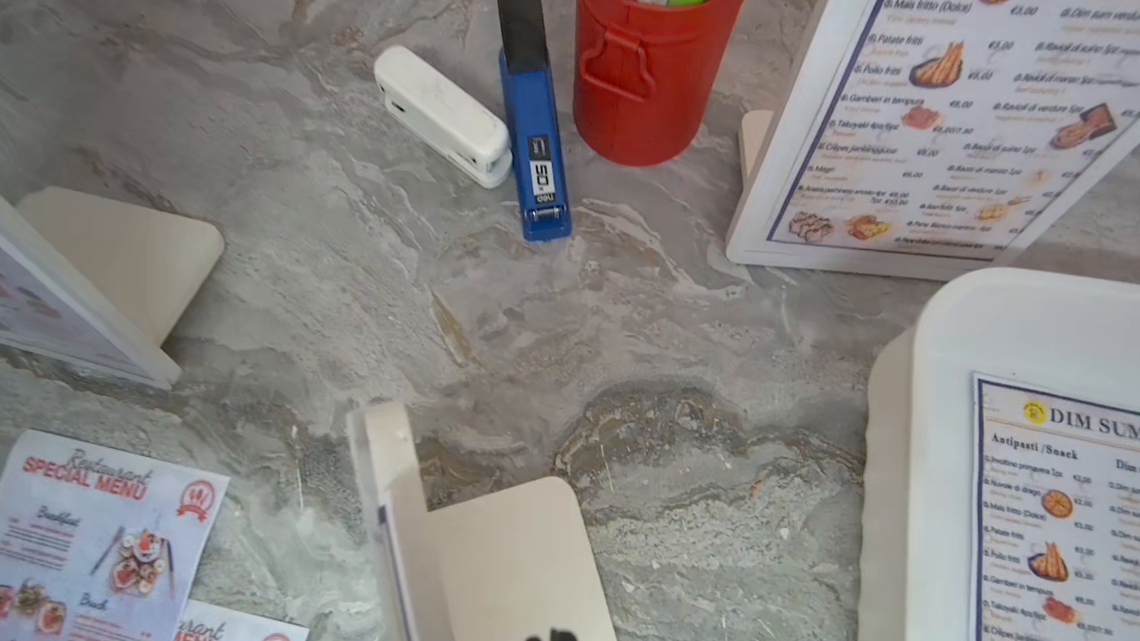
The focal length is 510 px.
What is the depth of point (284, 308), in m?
0.35
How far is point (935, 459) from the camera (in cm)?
30.4
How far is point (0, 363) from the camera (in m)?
0.34
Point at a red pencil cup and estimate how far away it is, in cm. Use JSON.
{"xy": [652, 50], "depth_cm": 27.3}
